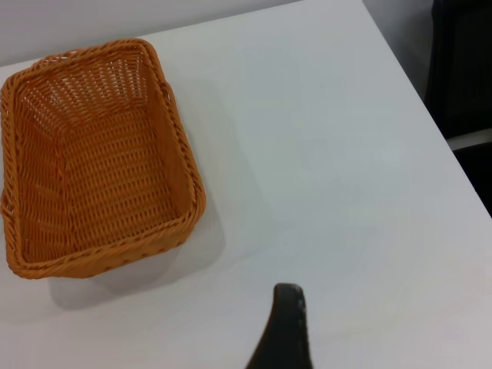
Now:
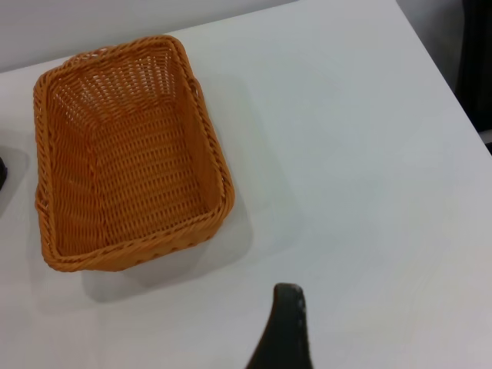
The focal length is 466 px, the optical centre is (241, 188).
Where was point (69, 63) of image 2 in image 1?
[38, 65]
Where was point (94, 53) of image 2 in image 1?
[63, 55]
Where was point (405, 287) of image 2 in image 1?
[374, 291]
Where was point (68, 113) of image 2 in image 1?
[36, 116]
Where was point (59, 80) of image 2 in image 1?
[27, 82]
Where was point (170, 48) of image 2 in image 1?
[141, 52]
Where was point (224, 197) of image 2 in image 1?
[195, 202]
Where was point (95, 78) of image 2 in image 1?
[65, 81]
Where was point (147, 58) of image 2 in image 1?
[119, 61]
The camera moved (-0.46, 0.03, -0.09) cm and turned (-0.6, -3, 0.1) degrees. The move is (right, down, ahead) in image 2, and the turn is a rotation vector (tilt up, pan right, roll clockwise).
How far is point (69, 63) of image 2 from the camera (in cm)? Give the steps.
Same point in image 1: (38, 65)
Lens distortion: small
With the camera's turn undone = (38, 65) rotated by (0.6, 3, -0.1) degrees = (66, 63)
Shift in x = 66 − 69 = -3 px, too small to triangulate
Depth by eye ≈ 63.9 cm
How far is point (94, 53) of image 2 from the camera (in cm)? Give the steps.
Same point in image 1: (63, 55)
Lens distortion: small
With the camera's turn undone = (63, 55) rotated by (0.6, 3, -0.1) degrees = (90, 52)
Shift in x = 90 − 94 = -4 px, too small to triangulate
Depth by eye ≈ 64.6 cm
